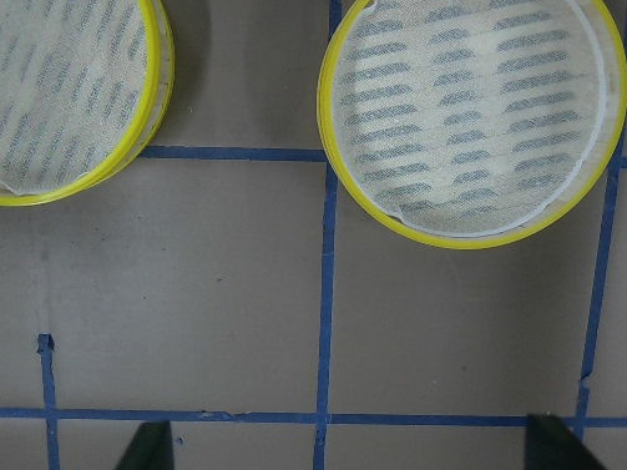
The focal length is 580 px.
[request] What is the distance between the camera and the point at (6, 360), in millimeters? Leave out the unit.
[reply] 499
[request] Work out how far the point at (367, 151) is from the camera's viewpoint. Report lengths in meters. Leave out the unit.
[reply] 0.449
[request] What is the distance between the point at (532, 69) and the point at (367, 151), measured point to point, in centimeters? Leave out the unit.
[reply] 14.1
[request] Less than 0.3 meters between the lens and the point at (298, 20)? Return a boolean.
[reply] False
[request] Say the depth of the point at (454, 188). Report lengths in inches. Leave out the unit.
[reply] 18.1
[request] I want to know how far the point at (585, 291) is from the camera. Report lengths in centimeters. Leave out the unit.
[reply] 50.8
